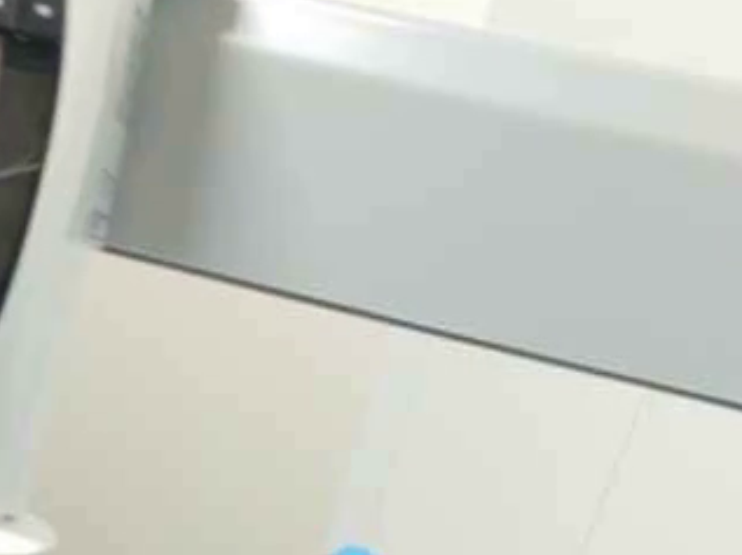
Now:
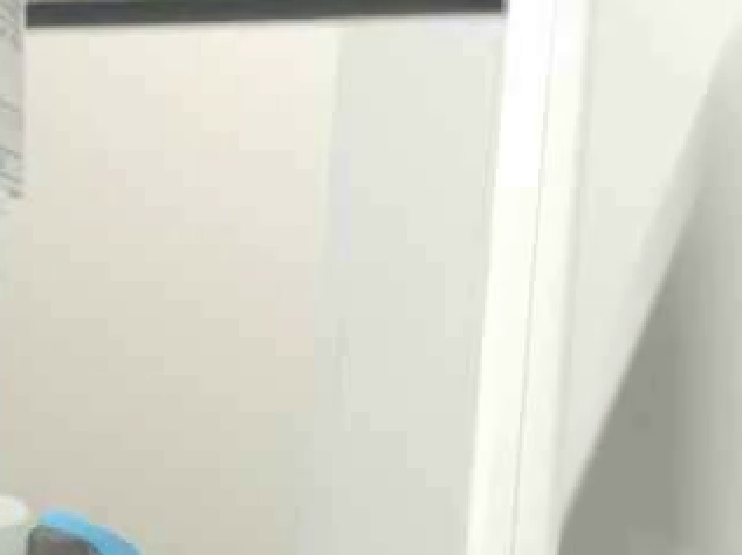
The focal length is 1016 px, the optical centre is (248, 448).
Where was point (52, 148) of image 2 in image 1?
hidden
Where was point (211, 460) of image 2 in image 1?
[169, 455]
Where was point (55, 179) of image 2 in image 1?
hidden
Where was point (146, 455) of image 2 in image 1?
[99, 435]
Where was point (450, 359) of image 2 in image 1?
out of view
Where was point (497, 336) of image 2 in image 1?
out of view
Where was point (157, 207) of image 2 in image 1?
hidden
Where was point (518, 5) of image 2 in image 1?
out of view
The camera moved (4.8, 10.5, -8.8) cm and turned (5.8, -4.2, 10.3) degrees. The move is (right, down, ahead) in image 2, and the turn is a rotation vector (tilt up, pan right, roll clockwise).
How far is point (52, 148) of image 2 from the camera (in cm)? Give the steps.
Same point in image 1: hidden, so can't triangulate
Estimated depth ≈ 109.1 cm
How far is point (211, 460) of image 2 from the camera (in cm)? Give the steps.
Same point in image 1: (169, 455)
Lens distortion: small
With the camera's turn undone = (169, 455) rotated by (-5.8, 4.2, -10.3) degrees = (255, 565)
Shift in y = 565 − 460 = 105 px
Pixels from centre = 565 − 448 = 117 px
Depth = (focal length × move down − pixels from centre × move ahead) ÷ shift = (1016 × 10.5 − 117 × (-8.8)) ÷ 105 = (10668 − (-1029.6)) ÷ 105 = 11697.6 ÷ 105 = 111.4 cm
